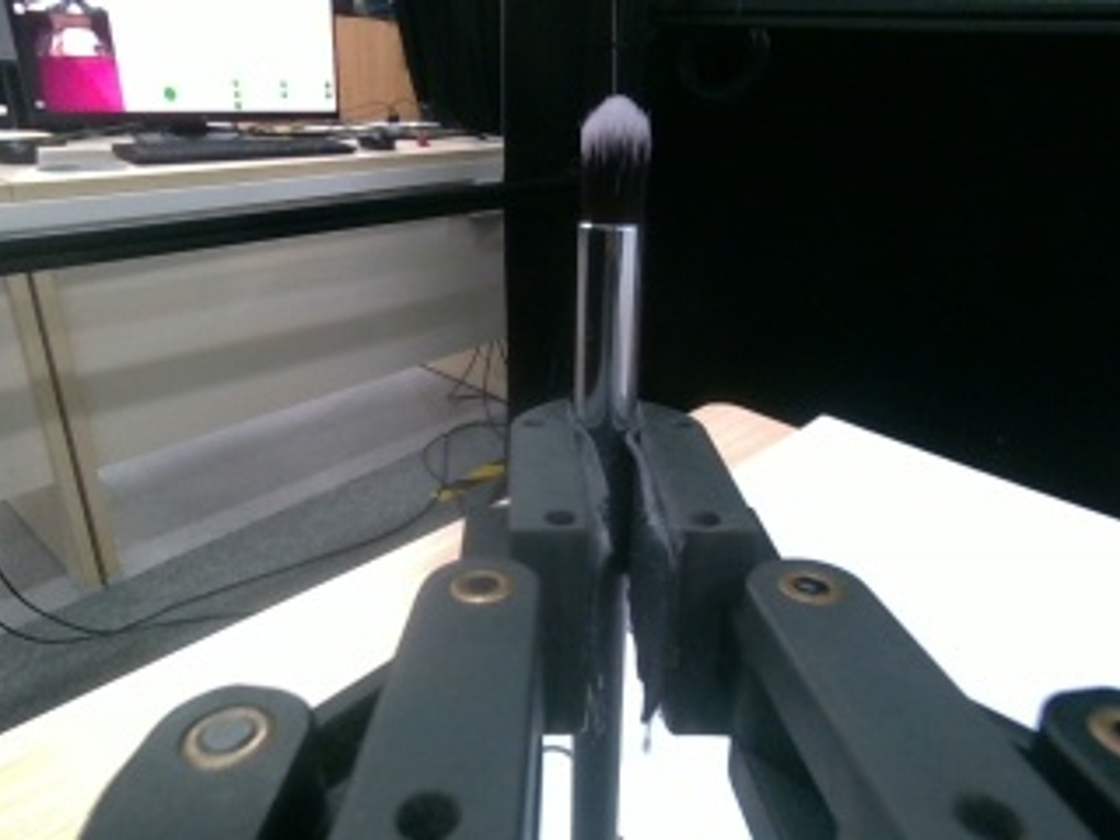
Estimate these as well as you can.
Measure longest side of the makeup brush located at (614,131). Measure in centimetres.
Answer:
4.1
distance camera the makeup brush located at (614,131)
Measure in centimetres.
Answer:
9.2
